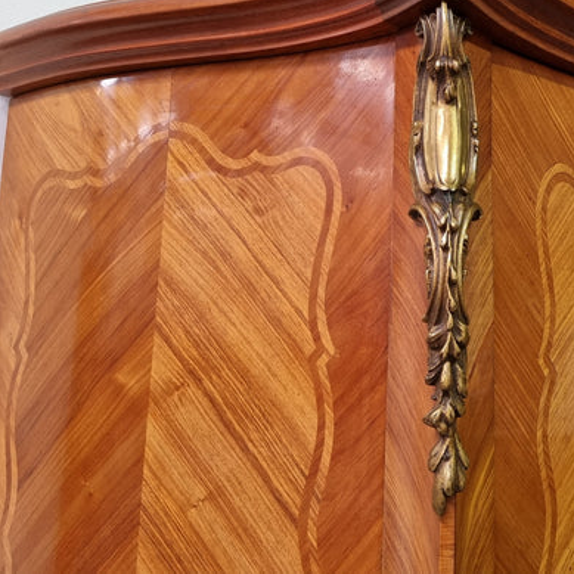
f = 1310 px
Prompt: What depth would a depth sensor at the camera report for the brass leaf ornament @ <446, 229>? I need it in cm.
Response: 84.4

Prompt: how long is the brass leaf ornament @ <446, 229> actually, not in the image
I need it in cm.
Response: 33.0

